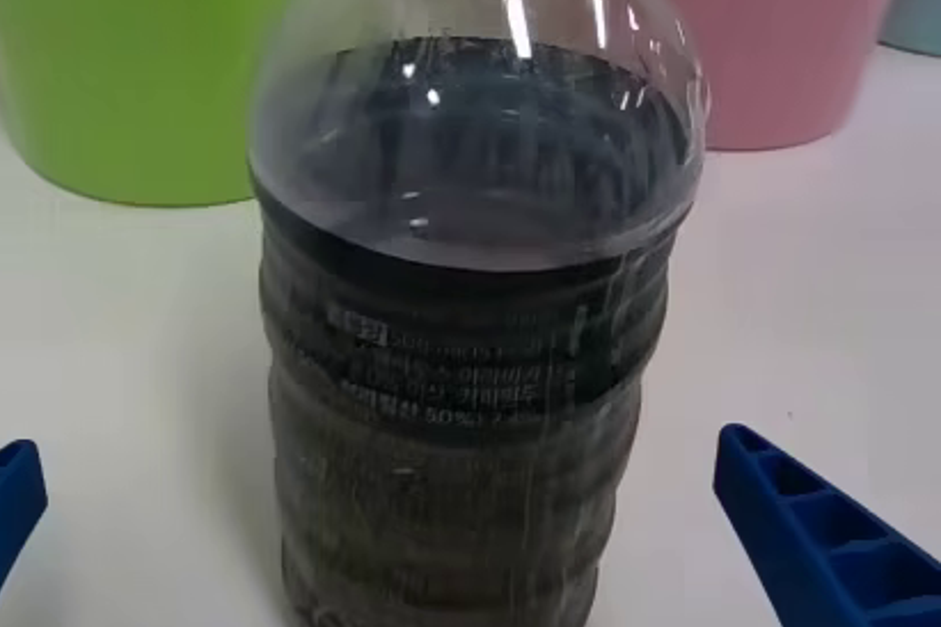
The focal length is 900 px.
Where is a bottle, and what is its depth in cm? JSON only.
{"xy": [472, 172], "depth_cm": 11.1}
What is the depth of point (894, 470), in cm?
22.9
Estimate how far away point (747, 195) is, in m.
0.341
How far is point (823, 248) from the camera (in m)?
0.313
